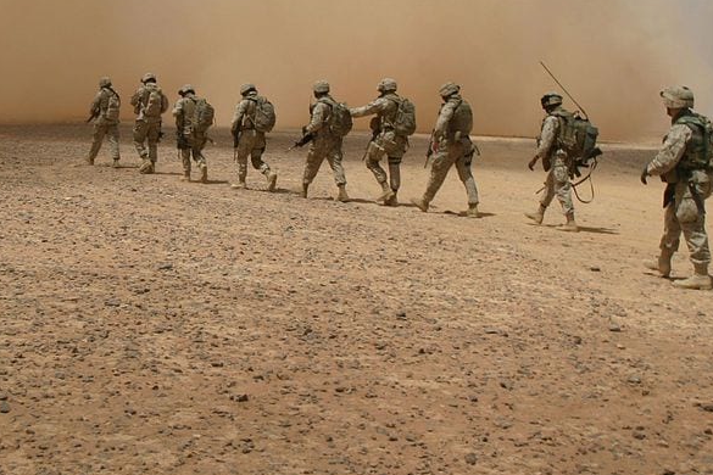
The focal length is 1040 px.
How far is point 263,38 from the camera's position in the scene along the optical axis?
35.8 metres

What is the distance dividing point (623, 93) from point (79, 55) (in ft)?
62.1

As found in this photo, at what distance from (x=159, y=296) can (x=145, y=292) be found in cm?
14

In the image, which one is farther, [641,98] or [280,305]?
[641,98]

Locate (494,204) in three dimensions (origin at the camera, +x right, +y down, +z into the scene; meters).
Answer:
(2.08, -0.53, 16.37)

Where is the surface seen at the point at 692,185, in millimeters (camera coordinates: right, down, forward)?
(3079, -501, 10108)

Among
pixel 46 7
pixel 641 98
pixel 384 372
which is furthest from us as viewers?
pixel 641 98

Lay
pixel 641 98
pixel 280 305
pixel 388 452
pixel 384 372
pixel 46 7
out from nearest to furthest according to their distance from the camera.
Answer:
pixel 388 452 → pixel 384 372 → pixel 280 305 → pixel 46 7 → pixel 641 98

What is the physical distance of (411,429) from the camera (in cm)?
587

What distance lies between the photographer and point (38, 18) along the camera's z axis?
31773 mm

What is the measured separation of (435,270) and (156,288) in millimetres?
2867

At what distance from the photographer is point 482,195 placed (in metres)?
17.5

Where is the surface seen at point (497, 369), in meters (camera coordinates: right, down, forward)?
(0.89, 0.84, 6.96)

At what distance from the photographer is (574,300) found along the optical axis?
9114mm

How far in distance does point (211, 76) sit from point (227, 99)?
5.21 ft

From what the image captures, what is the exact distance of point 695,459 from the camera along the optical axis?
585cm

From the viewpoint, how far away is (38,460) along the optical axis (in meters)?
5.00

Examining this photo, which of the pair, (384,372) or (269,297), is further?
(269,297)

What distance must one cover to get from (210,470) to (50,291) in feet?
10.3

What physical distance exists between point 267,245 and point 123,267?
6.44 ft

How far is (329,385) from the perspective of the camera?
20.9ft

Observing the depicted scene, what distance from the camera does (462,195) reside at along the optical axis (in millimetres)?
17489

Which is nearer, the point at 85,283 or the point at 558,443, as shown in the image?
the point at 558,443
